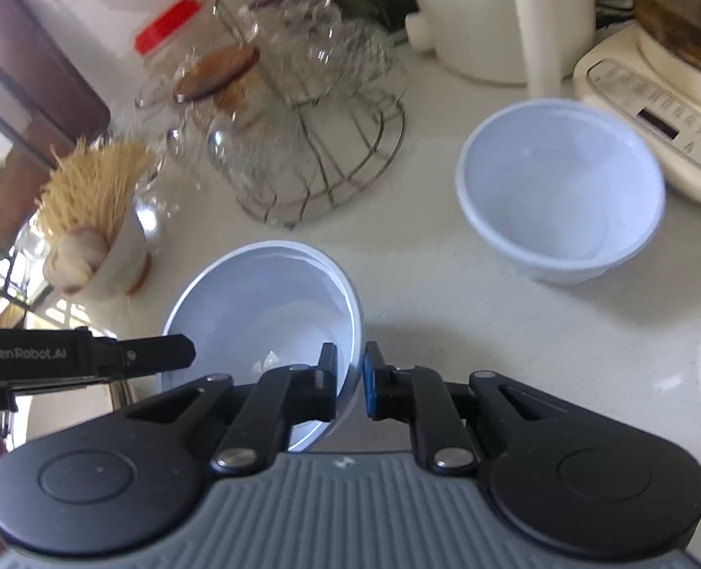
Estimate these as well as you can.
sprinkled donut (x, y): Sprinkled donut not found.
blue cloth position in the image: Not visible.
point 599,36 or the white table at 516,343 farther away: Point 599,36.
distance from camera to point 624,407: 14.1 cm.
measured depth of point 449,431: 6.5 cm.
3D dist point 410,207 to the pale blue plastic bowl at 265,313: 12.3 cm.
